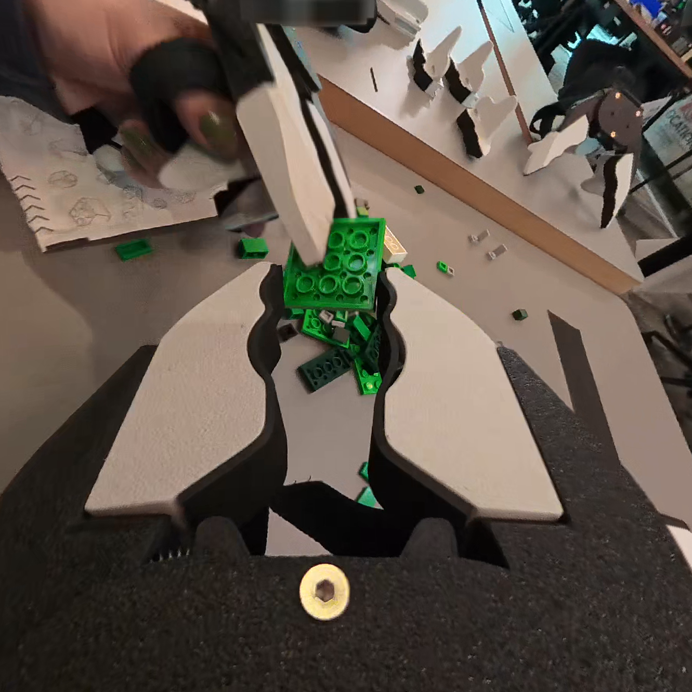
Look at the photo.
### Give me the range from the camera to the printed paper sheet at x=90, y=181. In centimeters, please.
20.9 cm

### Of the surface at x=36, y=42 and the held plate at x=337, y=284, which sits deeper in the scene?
The surface at x=36, y=42

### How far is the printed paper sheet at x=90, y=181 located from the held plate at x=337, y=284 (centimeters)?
17.0 cm

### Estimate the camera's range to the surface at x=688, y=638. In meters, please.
0.055 m

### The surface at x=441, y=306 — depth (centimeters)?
10.7 cm

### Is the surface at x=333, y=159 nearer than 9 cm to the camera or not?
No

